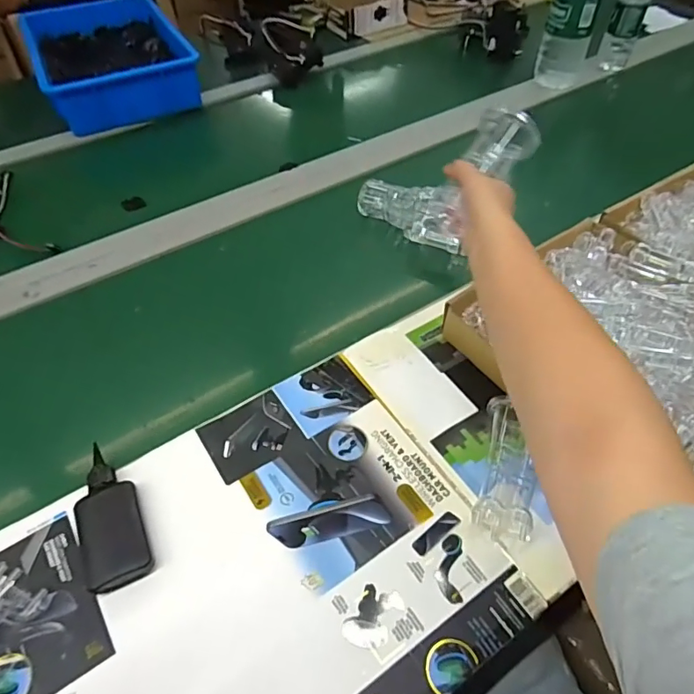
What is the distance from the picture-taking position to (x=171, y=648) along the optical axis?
41.0 centimetres

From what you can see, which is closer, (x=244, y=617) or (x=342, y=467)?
(x=244, y=617)

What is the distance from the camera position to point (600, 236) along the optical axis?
0.653 meters

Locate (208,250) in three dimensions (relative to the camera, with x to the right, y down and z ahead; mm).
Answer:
(-201, -138, 736)

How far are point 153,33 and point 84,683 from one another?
122.7cm

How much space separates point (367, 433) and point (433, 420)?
7.4 cm

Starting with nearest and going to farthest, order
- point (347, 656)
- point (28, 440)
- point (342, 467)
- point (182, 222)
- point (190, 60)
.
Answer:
point (347, 656), point (342, 467), point (28, 440), point (182, 222), point (190, 60)

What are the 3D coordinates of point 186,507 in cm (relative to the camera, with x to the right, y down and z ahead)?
(-15.6, 15.7, 48.3)

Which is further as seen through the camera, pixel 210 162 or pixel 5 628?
pixel 210 162

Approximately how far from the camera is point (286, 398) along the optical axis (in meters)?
0.560

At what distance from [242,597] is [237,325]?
423 millimetres

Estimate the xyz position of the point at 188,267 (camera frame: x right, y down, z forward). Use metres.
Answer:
(-0.229, -0.113, 0.735)

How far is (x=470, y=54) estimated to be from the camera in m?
1.207

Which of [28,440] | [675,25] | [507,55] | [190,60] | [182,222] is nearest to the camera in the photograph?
[28,440]

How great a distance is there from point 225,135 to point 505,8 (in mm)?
689

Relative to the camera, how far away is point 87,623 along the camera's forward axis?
0.420 metres

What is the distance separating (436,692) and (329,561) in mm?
134

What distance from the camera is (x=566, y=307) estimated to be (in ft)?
1.157

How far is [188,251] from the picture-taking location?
0.734m

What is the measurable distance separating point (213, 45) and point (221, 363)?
88.4 cm

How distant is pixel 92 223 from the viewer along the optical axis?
1.040m

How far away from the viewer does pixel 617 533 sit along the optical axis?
248 mm

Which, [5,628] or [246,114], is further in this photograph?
[246,114]
